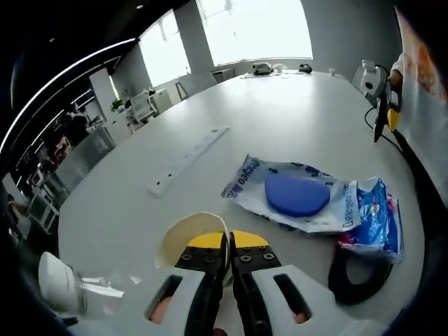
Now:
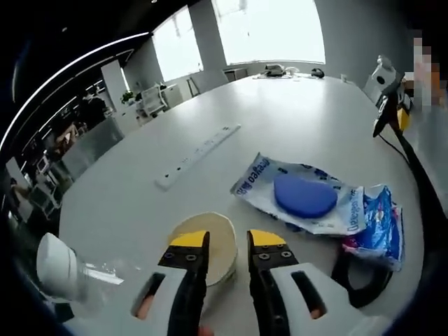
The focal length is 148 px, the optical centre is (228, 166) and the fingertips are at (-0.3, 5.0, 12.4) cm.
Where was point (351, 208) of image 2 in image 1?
[345, 203]
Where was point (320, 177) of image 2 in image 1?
[312, 174]
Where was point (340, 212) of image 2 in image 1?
[334, 208]
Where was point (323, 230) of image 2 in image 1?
[318, 228]
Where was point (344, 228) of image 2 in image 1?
[339, 225]
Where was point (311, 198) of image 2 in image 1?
[303, 196]
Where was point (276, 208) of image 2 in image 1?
[268, 209]
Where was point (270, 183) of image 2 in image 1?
[261, 183]
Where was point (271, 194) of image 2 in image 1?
[262, 195]
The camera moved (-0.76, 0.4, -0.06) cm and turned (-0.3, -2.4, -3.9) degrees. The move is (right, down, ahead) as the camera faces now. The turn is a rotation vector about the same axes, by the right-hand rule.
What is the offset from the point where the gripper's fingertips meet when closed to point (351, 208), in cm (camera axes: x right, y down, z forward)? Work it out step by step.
Match in image 1: (345, 203)
Lens distortion: too large to triangulate
Depth by eye: about 15.5 cm
Right of the camera: about 18.1 cm
Down from the camera: about 6.1 cm
Offset = (right, down, depth) - fingertips = (18.1, 6.1, 15.5) - (-0.3, 5.0, 12.4) = (18.4, 1.1, 3.1) cm
Between the fingers? no
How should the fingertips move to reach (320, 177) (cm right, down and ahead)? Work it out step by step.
Match in image 1: (312, 174)
Lens distortion: too large to triangulate
Depth by eye: about 22.5 cm
Right of the camera: about 16.4 cm
Down from the camera: about 1.9 cm
Offset = (right, down, depth) - fingertips = (16.4, 1.9, 22.5) - (-0.3, 5.0, 12.4) = (16.7, -3.1, 10.1) cm
Between the fingers? no
